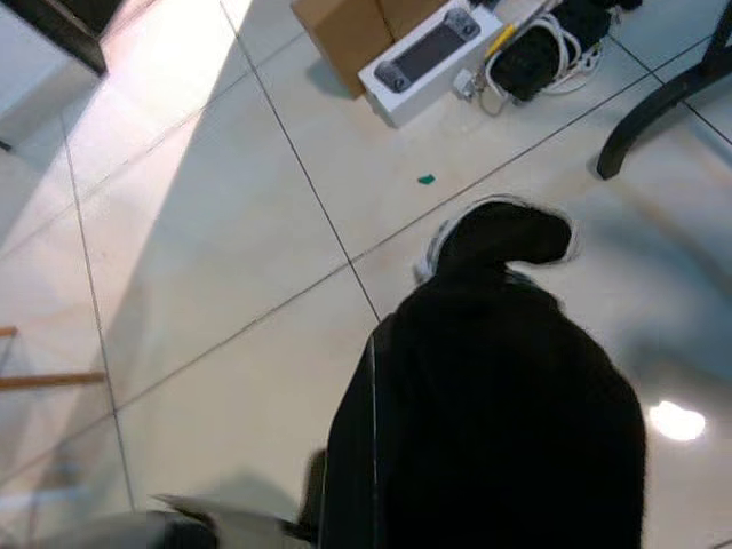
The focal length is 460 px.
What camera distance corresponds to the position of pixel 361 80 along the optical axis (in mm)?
844

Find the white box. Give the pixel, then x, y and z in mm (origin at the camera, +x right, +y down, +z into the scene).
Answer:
[429, 56], at (117, -370, 808)

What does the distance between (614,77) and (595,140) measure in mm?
117

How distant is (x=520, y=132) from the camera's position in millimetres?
760

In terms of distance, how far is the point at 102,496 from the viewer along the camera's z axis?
2.830ft

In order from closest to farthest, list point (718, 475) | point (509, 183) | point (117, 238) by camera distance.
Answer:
point (718, 475) < point (509, 183) < point (117, 238)

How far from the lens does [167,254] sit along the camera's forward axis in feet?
3.050

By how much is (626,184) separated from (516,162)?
164 millimetres

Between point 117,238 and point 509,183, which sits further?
point 117,238

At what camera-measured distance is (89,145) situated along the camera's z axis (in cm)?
110.1

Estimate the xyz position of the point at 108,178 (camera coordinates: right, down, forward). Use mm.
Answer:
(-580, -201, 1048)

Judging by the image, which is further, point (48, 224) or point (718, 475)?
point (48, 224)

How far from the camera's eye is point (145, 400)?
2.887 ft

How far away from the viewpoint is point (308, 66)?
0.968 metres

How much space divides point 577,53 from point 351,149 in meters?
0.407

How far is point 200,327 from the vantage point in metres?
0.858

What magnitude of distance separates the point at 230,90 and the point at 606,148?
0.767 metres

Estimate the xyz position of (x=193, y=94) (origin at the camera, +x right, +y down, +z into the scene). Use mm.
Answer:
(-384, -392, 1045)
